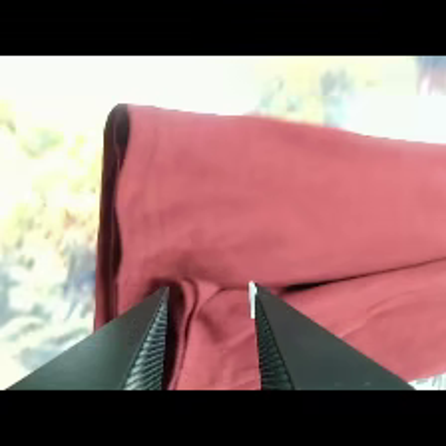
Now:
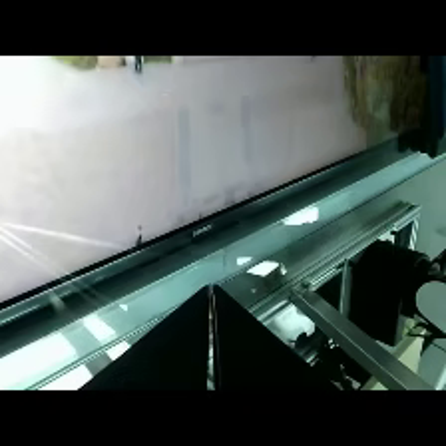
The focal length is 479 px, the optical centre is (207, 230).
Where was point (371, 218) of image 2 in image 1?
out of view
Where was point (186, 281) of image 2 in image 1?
out of view
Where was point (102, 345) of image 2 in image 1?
out of view
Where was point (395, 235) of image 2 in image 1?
out of view
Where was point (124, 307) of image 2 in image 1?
out of view
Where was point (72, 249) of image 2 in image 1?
out of view
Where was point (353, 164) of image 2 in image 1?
out of view
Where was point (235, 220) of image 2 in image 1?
out of view
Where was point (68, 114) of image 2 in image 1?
out of view
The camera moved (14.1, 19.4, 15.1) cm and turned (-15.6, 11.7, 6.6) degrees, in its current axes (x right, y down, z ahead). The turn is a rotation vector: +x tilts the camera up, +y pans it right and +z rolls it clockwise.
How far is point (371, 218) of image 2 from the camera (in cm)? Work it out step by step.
Match in image 1: out of view, so can't triangulate
Estimated depth ~ 71.5 cm
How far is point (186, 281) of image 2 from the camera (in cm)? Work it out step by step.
Match in image 1: out of view, so can't triangulate
Estimated depth ~ 45.4 cm
